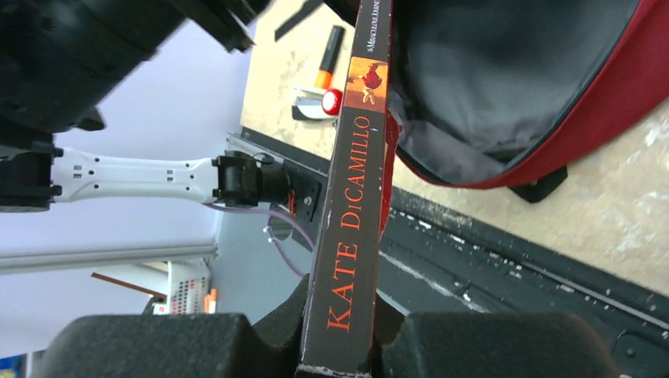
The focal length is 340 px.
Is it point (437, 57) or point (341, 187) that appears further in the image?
point (437, 57)

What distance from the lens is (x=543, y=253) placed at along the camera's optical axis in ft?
1.053

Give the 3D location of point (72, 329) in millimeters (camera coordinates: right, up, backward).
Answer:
(-26, -13, -32)

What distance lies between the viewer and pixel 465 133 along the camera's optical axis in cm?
35.4

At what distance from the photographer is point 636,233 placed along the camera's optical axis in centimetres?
27.1

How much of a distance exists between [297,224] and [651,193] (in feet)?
1.517

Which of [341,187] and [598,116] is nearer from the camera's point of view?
[341,187]

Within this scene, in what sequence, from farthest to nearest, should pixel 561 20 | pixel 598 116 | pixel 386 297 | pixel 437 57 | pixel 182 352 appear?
pixel 386 297 > pixel 437 57 > pixel 561 20 > pixel 598 116 > pixel 182 352

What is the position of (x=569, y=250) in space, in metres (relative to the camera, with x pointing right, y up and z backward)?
(0.206, -0.052, -0.305)

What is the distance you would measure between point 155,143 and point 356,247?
0.789 metres

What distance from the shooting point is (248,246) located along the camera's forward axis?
746 mm

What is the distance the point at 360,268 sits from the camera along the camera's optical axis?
0.074m

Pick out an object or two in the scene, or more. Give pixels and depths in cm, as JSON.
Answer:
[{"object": "orange marker", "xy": [327, 60], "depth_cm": 55.0}, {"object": "dark Kate DiCamillo book", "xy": [350, 198], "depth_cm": 8.3}]

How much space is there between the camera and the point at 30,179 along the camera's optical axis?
1.269ft

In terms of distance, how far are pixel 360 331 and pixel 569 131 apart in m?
0.272

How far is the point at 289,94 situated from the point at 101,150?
39.9 centimetres

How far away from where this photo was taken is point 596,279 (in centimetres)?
29.0

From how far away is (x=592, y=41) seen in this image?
0.915 ft
